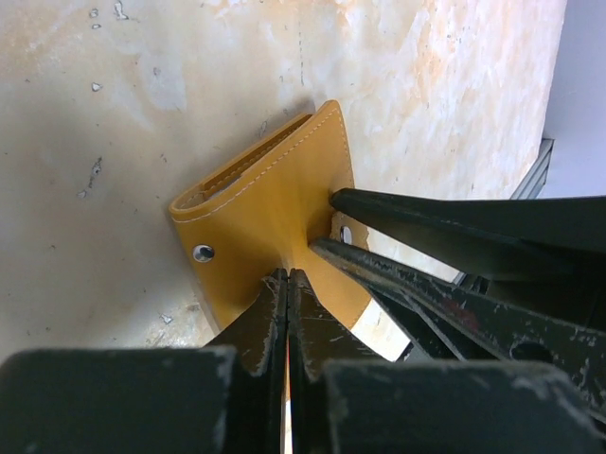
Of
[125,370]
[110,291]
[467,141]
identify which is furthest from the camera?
[467,141]

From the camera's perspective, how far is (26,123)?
0.09m

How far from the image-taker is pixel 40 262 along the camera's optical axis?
9.5 centimetres

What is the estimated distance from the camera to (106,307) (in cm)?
11.1

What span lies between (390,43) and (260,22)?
0.293 feet

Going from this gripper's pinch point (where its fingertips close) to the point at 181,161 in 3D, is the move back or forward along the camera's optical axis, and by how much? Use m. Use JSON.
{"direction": "back", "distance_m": 0.029}

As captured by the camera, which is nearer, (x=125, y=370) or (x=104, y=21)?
(x=125, y=370)

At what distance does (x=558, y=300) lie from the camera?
129 mm

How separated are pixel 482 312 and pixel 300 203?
0.227 ft

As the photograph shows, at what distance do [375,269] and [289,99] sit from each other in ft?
0.23

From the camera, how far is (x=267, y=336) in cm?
8.6

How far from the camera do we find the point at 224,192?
12.0 centimetres

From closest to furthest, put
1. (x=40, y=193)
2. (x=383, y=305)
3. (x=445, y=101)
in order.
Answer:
(x=40, y=193), (x=383, y=305), (x=445, y=101)

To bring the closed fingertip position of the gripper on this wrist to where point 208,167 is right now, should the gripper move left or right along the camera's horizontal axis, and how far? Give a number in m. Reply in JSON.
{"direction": "left", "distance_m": 0.024}

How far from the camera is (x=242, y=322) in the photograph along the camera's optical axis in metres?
0.10

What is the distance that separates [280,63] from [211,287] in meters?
0.08

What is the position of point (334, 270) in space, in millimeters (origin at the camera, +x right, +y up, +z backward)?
(14, -19, -180)

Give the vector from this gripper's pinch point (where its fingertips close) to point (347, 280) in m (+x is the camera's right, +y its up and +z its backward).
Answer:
(0.027, -0.006, -0.043)

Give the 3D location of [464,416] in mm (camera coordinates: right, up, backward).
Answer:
(12, -14, -31)

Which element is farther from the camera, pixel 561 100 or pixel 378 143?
pixel 561 100

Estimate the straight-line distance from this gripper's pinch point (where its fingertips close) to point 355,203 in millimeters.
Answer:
38

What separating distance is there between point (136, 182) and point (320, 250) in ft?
0.23

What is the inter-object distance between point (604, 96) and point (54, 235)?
27.77 inches

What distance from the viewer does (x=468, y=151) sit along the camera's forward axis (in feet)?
1.09

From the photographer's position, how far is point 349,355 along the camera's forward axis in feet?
0.26

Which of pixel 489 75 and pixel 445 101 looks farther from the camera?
pixel 489 75

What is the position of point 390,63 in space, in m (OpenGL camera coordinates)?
(0.043, 0.080, -0.202)
